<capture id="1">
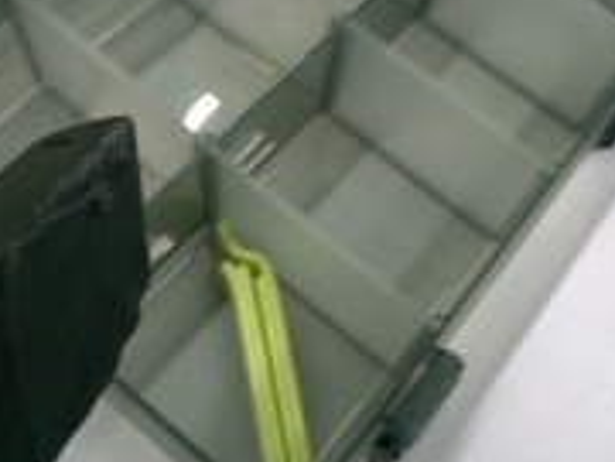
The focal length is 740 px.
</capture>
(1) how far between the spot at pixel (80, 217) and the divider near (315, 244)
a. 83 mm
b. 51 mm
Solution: a.
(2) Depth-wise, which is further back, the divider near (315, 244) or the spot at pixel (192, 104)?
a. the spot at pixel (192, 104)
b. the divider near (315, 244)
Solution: a.
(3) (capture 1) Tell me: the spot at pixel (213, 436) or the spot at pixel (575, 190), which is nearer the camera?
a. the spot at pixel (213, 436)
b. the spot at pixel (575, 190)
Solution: a.
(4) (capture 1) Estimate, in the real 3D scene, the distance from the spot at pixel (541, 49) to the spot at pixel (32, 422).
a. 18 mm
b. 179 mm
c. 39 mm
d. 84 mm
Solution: b.
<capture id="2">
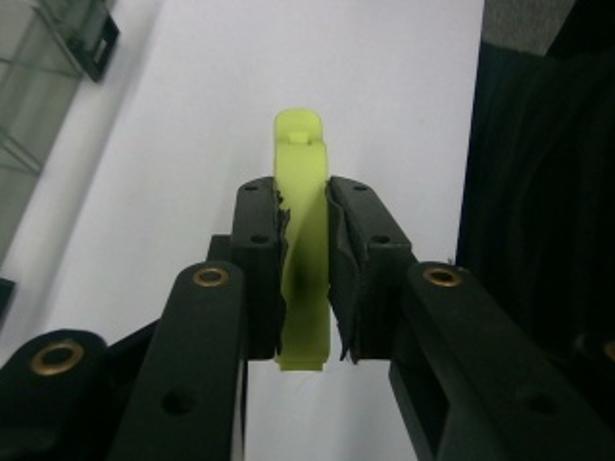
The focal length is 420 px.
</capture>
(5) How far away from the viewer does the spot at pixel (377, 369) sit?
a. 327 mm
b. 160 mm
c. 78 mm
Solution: b.
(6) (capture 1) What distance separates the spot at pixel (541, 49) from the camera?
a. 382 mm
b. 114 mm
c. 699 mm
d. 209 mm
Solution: d.
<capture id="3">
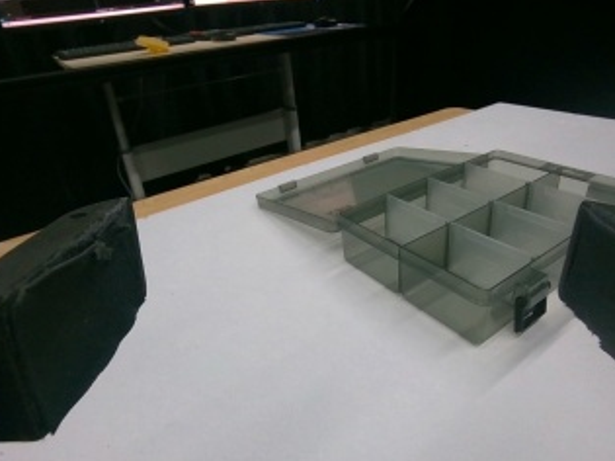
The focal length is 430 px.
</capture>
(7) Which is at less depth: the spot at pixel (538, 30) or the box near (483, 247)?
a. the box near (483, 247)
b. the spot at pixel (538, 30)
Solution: a.
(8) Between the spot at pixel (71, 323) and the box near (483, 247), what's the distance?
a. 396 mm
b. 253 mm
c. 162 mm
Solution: b.
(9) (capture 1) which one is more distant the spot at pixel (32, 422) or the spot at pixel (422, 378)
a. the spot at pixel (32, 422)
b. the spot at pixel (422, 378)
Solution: b.
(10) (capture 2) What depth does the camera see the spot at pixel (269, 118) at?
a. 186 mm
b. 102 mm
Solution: a.
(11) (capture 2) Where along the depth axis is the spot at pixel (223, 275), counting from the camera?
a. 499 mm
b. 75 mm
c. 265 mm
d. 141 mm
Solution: b.
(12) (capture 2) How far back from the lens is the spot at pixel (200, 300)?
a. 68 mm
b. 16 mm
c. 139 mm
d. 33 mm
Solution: a.
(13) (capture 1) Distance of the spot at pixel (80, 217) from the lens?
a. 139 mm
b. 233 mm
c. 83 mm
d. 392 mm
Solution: c.
